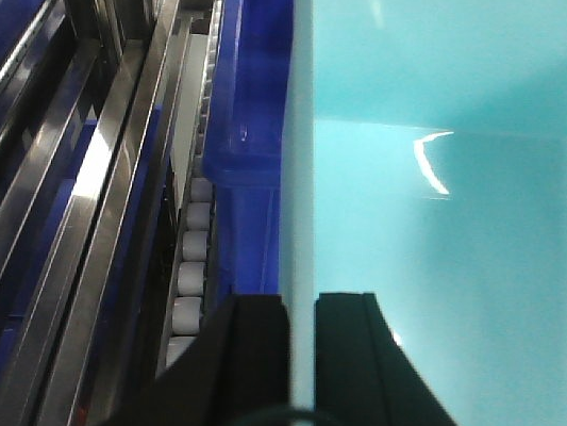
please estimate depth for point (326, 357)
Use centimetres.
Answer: ~9.0 centimetres
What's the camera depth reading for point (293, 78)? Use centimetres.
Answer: ~14.6 centimetres
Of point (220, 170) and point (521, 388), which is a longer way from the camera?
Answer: point (220, 170)
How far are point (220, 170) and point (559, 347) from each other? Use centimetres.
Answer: ~18.6 centimetres
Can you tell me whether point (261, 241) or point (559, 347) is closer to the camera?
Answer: point (559, 347)
